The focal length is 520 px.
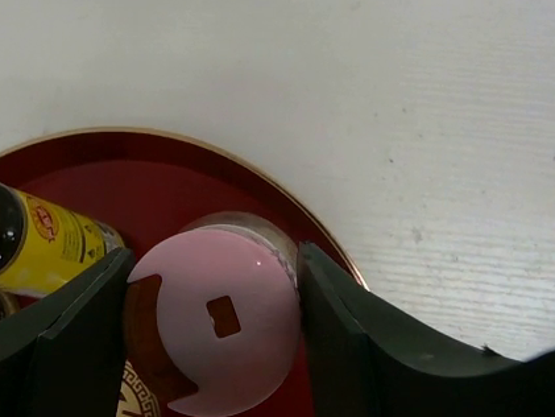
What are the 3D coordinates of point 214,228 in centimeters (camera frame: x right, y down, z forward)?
(-1.7, 0.5, 13.9)

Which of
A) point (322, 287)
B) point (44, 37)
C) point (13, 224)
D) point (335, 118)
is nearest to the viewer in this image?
point (322, 287)

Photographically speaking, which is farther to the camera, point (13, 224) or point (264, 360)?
point (13, 224)

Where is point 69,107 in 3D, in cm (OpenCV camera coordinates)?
(-12.6, -6.1, 30.2)

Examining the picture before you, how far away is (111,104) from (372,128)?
0.15m

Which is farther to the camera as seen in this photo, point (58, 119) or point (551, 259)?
point (58, 119)

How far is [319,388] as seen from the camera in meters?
0.13

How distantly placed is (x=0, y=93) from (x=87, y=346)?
26.6 centimetres

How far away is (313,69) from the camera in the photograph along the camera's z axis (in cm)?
29.1

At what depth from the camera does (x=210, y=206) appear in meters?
0.28

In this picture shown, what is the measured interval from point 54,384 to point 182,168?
201mm

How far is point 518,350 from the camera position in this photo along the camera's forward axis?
24.7cm

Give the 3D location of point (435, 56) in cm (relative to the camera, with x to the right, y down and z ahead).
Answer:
(8.5, -8.3, 28.5)

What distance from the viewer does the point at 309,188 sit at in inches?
10.84

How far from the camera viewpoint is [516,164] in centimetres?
26.7

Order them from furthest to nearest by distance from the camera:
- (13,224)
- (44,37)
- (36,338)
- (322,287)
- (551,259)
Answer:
1. (44,37)
2. (551,259)
3. (13,224)
4. (322,287)
5. (36,338)

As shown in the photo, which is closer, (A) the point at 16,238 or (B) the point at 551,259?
(A) the point at 16,238

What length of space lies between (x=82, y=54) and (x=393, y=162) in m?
0.20

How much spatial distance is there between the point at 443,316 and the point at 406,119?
10.1 centimetres

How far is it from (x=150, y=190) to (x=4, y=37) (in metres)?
0.15

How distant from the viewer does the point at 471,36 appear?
0.29 meters

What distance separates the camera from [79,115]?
0.30m

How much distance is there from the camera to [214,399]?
0.13 m
